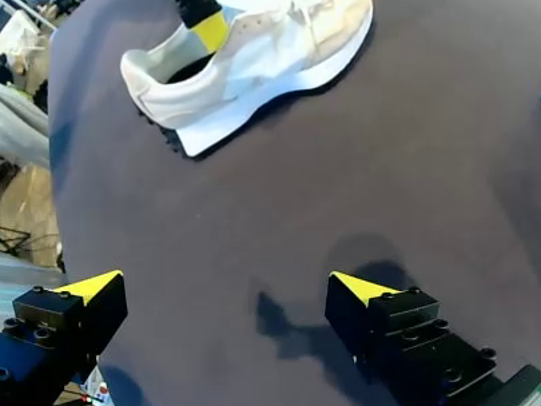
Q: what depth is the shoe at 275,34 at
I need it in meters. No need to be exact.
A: 0.20 m or so.
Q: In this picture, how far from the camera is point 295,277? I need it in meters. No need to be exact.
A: It's 0.24 m away.
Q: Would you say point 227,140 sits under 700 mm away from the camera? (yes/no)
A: yes
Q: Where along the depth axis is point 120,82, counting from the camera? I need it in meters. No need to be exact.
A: About 0.38 m.
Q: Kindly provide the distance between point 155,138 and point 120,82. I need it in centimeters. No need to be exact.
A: Looks like 16 cm.
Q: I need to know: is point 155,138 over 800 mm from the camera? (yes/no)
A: no
